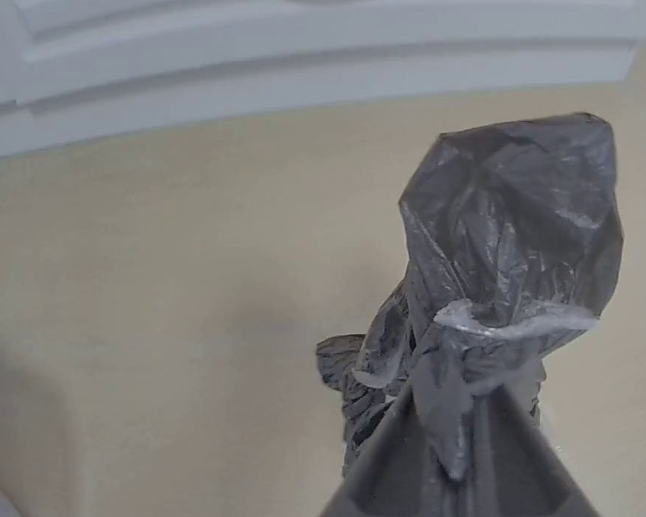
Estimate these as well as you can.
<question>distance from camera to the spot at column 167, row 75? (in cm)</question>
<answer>approx. 39.2 cm</answer>
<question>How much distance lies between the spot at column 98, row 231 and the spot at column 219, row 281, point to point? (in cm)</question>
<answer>approx. 15.9 cm</answer>
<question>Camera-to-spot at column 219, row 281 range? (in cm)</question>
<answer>approx. 34.9 cm</answer>
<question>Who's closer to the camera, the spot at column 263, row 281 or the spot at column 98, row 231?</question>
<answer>the spot at column 263, row 281</answer>
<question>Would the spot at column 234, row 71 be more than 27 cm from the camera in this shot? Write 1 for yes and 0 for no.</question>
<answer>1</answer>
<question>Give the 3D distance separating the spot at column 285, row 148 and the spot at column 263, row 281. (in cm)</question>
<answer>approx. 15.3 cm</answer>
